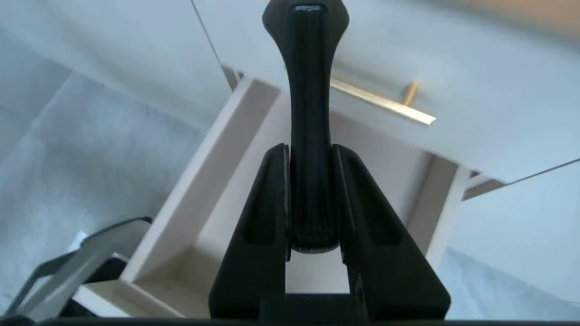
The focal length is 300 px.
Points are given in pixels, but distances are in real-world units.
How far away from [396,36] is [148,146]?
1.01 m

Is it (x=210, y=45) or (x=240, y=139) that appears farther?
(x=240, y=139)

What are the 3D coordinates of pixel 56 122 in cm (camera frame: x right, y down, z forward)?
(-86.3, -15.4, 110.4)

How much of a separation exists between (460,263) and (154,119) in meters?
1.11

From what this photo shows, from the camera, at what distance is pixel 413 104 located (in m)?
0.29

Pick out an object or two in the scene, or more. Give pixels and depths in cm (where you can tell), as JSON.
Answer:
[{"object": "gold handle", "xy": [381, 100], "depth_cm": 28.9}, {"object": "black utensil", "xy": [306, 108]}]

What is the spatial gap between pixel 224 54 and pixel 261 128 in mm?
218

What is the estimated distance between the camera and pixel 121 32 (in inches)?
18.08

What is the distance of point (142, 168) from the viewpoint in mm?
1035

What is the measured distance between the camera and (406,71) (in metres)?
0.25

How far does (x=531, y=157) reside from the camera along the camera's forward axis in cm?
28.5

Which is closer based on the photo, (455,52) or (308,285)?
(455,52)

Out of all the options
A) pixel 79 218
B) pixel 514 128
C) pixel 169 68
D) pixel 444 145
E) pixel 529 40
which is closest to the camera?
pixel 529 40

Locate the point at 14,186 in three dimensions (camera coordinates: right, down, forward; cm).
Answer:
(-98.7, 8.4, 107.3)

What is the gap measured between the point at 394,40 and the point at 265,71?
0.607 feet

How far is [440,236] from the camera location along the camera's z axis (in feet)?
1.34

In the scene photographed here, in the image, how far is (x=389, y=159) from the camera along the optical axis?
57.3 cm

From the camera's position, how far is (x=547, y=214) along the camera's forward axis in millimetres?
379
